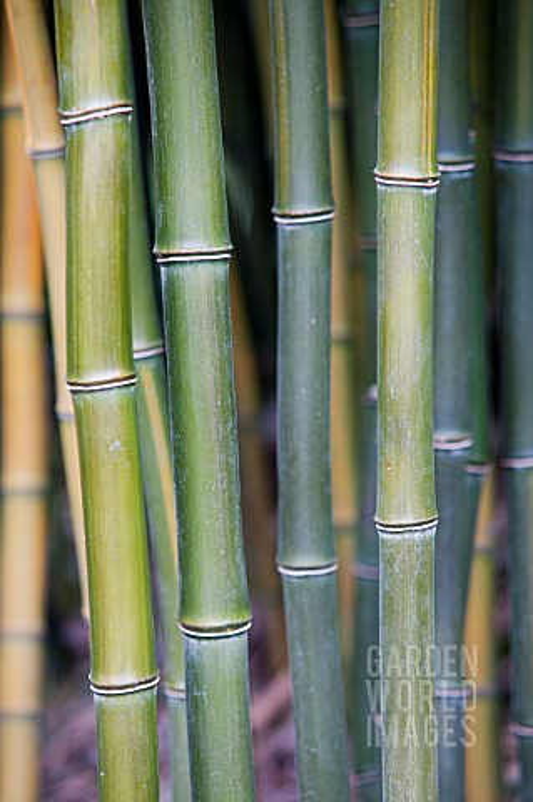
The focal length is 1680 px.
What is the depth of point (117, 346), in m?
1.064
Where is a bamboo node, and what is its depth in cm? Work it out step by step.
Position in the image: (192, 258)
Opposite edges: (156, 259), (229, 254)
Size in the image = √((229 − 156)² + (259 − 254)²) = 73 px
Actual size ≈ 4.6 cm
Distance = focal length × actual size ÷ size in the image = 1680 × 4.6 ÷ 73 = 105.9 cm
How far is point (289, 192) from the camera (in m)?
1.148
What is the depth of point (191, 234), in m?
1.056
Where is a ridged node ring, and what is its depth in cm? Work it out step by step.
Position in the image: (214, 632)
Opposite edges: (182, 632), (249, 629)
Size in the image = √((249 − 182)² + (632 − 629)²) = 67 px
Actual size ≈ 4.4 cm
Distance = focal length × actual size ÷ size in the image = 1680 × 4.4 ÷ 67 = 110.3 cm
